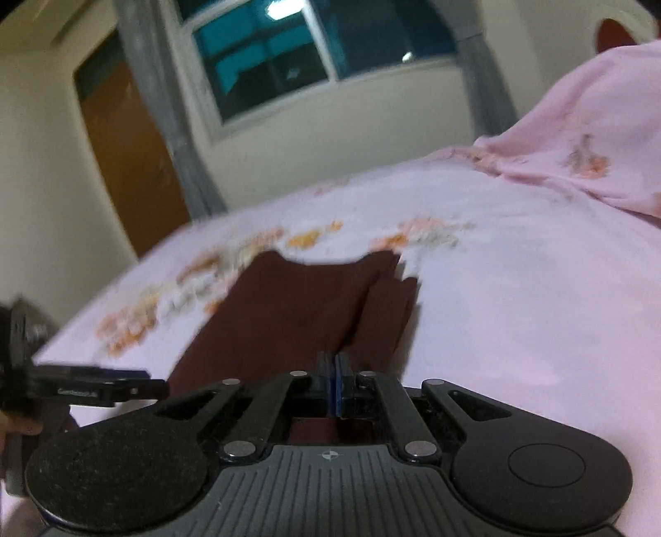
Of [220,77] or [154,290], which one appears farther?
[220,77]

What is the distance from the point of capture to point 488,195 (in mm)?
442

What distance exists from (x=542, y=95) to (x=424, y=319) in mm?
1846

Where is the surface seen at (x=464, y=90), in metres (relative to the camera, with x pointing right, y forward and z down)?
(0.758, 1.340, -1.073)

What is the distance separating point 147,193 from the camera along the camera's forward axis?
2.01 meters

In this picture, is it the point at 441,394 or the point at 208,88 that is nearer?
the point at 441,394

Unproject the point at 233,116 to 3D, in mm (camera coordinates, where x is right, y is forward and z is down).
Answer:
(-615, 1710, -1082)

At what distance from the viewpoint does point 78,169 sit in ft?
5.99

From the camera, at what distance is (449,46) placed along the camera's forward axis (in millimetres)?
1259

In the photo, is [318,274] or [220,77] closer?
[318,274]

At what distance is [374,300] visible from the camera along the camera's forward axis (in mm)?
270

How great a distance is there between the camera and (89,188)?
194.9 cm

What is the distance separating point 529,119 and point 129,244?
2835 mm

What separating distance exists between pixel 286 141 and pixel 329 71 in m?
0.51

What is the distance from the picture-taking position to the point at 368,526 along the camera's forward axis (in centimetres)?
3.8

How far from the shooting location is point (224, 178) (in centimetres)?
186.3

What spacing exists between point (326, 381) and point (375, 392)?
20 mm
